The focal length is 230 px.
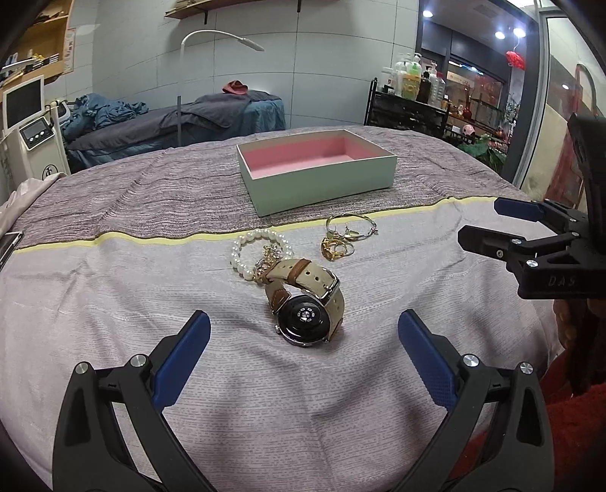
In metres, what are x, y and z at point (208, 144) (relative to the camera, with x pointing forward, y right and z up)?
(0.500, -0.229, 0.244)

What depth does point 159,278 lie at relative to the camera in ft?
0.60

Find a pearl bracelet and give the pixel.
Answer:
[258,250]

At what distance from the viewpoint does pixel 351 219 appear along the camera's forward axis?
0.26m

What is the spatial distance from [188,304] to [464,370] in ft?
0.59

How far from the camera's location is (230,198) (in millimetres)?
307

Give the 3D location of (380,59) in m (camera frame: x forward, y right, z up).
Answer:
(1.014, 0.468, 1.111)

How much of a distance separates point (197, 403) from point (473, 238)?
0.21 m

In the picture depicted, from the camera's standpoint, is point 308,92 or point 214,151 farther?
point 308,92

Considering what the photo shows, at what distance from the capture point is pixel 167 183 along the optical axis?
13.06 inches

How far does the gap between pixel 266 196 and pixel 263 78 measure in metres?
1.44

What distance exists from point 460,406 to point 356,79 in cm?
154.7

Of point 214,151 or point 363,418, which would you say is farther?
point 214,151

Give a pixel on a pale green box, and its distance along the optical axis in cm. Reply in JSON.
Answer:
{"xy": [322, 182], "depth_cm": 26.8}

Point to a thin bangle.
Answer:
(352, 225)

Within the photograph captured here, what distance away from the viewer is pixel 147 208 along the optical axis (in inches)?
10.90

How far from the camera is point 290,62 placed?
113.8 centimetres

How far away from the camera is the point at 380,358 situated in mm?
131

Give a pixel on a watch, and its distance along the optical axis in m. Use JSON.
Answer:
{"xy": [307, 305], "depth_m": 0.164}

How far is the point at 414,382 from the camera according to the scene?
0.12 meters

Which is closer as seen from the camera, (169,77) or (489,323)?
(489,323)
